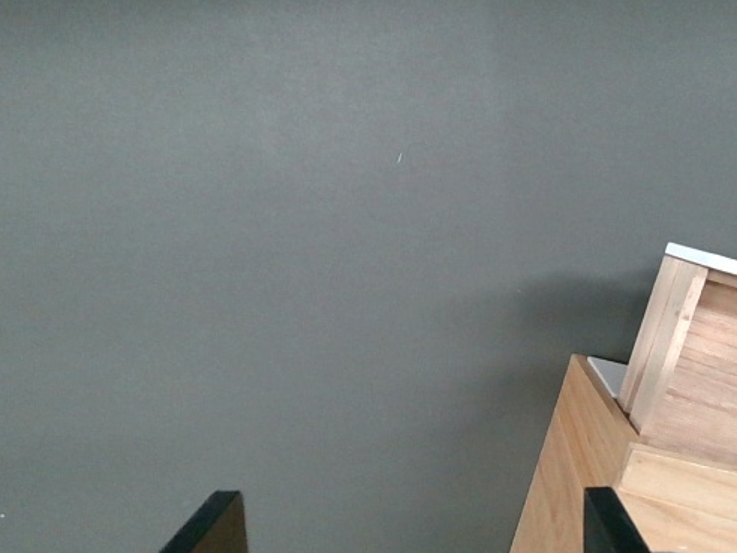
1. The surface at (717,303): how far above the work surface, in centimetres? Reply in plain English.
Measured up from the work surface, the surface at (717,303) is at 12.4cm.
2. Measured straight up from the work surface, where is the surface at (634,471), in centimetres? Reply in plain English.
Measured up from the work surface, the surface at (634,471) is at 21.1cm.
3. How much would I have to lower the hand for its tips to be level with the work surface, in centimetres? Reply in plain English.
The tool tip's height over the work surface is 41.3cm.
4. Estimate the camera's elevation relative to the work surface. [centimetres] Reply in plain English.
The camera is 55.8cm above the work surface.
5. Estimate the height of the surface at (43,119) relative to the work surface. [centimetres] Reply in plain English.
Relative to the work surface, the height of the surface at (43,119) is 0.0cm.
